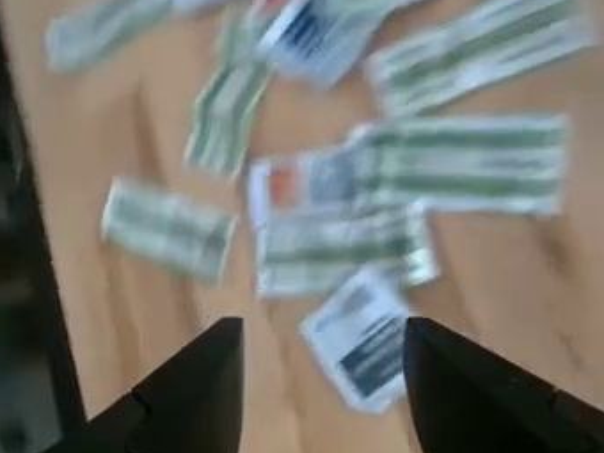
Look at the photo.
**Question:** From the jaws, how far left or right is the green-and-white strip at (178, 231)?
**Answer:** left 2.5 in

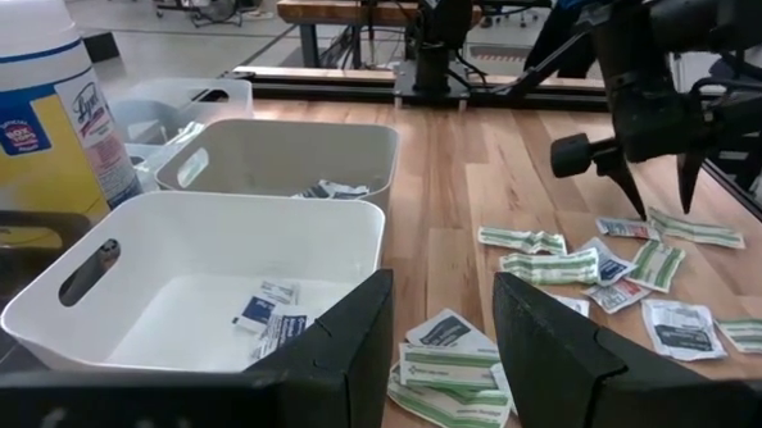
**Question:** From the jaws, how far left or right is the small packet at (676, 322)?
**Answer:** right 7.7 in

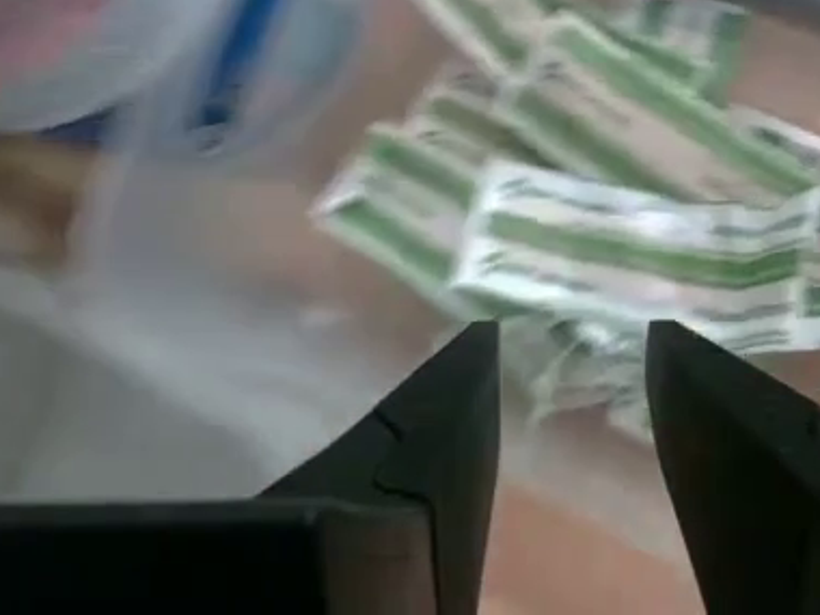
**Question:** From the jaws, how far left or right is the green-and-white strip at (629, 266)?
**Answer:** right 0.6 in

